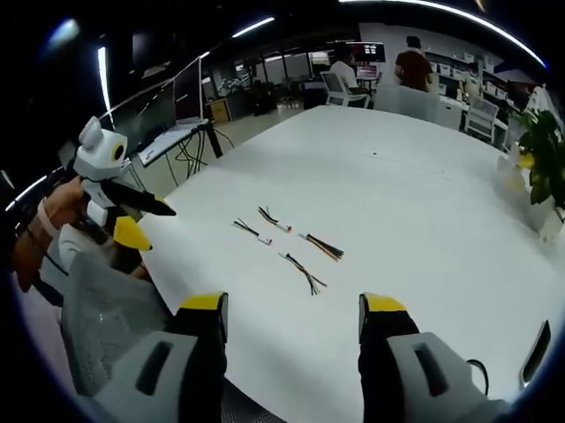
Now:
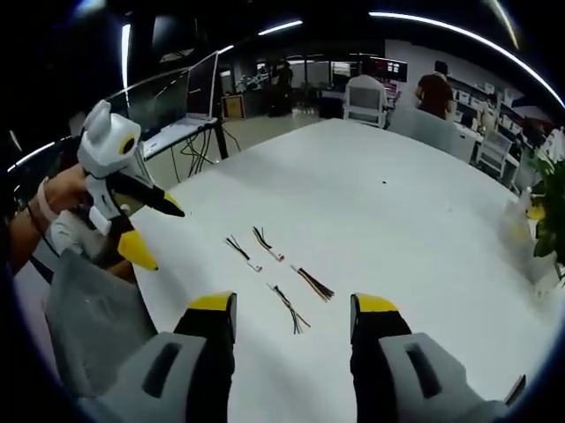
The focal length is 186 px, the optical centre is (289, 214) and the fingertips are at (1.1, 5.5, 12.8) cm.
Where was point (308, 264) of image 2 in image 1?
[315, 231]
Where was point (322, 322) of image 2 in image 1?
[337, 281]
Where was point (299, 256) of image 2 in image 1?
[307, 226]
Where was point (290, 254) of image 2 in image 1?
[297, 224]
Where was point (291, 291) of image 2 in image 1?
[303, 256]
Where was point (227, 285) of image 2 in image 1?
[239, 262]
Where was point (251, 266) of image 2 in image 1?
[261, 241]
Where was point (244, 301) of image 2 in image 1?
[258, 273]
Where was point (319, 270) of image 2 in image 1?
[325, 234]
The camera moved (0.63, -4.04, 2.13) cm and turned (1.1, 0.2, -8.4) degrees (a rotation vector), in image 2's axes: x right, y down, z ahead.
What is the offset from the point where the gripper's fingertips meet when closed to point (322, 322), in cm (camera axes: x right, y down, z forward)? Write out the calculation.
Match in image 1: (337, 281)
Lens distortion: too large to triangulate
Estimated depth ≈ 21.4 cm
Right of the camera ≈ 4.5 cm
Down from the camera ≈ 14.5 cm
From the fingertips = (right, down, depth) − fingertips = (4.5, 14.5, 21.4) − (1.1, 5.5, 12.8) = (3.4, 9.0, 8.6) cm
Between the fingers? no
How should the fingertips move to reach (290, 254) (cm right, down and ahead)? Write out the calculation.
Match in image 1: (297, 224)
Lens distortion: small
Without the rotation = (297, 224) rotated by (-1.1, -0.2, 8.4) degrees = (295, 229)
Parallax in y = 229 − 254 = -25 px
Pixels from centre = 229 − 214 = 15 px
Depth = (focal length × move down − pixels from centre × move ahead) / parallax = (186 × (-4.04) − 15 × 2.13) / (-25) = (-751.44 − 31.95) / (-25) = -783.39 / (-25) = 31.3 cm
Right of the camera = (x − centre x) × depth / focal length = (290 − 289) × 31.3 / 186 = 0.2 cm
Down from the camera = (y − centre y) × depth / focal length = (254 − 214) × 31.3 / 186 = 6.7 cm
From the fingertips = (right, down, depth) − fingertips = (0.2, 6.7, 31.3) − (1.1, 5.5, 12.8) = (-0.9, 1.2, 18.5) cm
Between the fingers? no
